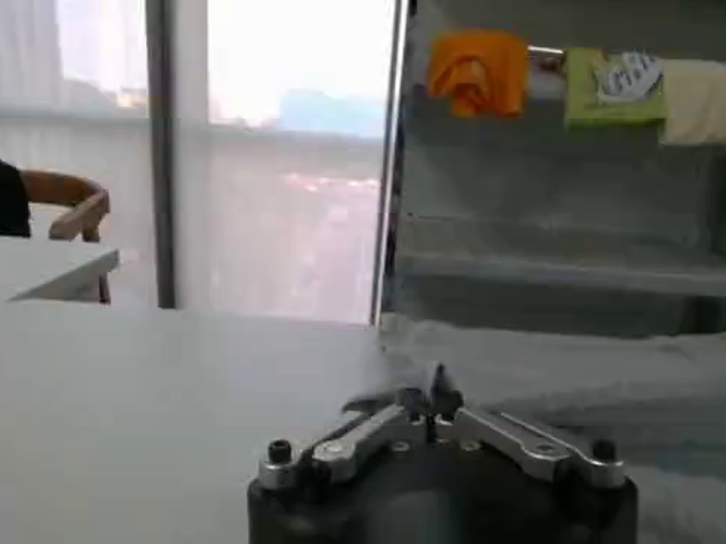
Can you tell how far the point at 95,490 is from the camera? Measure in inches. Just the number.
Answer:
9.4
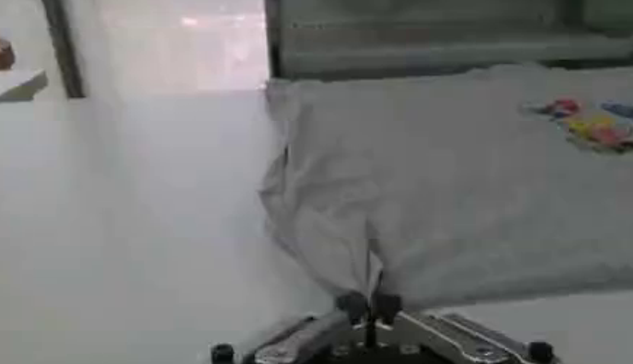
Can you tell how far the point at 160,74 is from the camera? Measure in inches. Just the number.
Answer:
67.3
